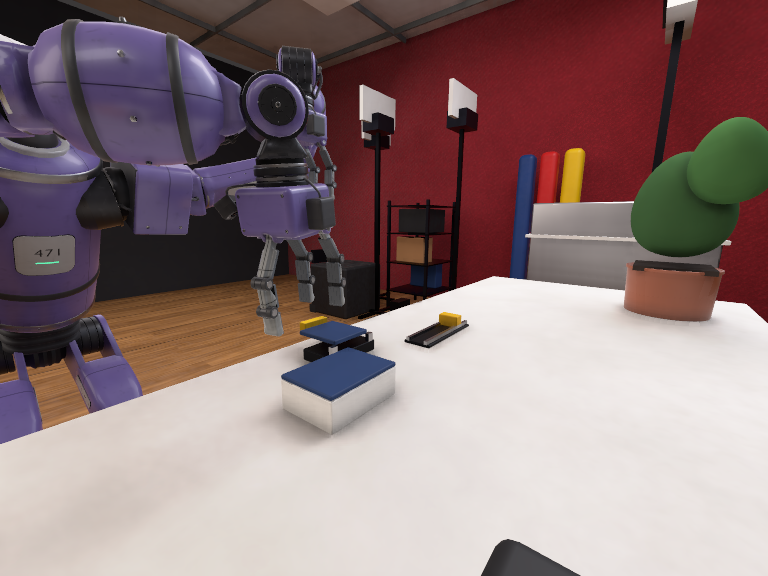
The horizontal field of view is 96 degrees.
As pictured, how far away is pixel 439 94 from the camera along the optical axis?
166.99 inches

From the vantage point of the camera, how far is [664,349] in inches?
31.82

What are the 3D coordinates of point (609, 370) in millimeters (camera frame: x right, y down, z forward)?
(449, 164, 692)

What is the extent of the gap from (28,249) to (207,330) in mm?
2828

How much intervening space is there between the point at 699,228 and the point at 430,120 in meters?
3.90

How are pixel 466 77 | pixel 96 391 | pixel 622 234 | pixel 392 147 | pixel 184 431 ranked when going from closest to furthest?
pixel 184 431 < pixel 96 391 < pixel 622 234 < pixel 466 77 < pixel 392 147

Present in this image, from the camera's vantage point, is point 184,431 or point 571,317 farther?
point 571,317

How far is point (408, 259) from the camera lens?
3.91 metres

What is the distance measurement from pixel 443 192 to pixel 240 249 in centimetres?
343.9

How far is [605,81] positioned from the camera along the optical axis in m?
3.24

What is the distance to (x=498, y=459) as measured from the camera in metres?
0.43

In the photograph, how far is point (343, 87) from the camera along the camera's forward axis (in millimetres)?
5122

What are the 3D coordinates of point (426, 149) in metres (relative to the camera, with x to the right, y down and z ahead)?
(0.545, -1.776, 4.457)

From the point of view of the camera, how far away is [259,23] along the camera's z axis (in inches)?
160.51

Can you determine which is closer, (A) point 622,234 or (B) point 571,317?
(B) point 571,317

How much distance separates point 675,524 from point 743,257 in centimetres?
370.8

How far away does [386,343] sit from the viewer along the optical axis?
2.717 ft

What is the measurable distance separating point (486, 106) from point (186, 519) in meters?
4.46

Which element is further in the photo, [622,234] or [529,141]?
[529,141]

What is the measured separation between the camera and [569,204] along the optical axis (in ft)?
6.36

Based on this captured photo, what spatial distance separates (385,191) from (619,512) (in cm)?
486.5

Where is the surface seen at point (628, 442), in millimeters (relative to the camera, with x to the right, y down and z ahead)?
(329, 208, 467)

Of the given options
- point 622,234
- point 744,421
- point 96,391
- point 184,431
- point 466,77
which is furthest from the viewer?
point 466,77
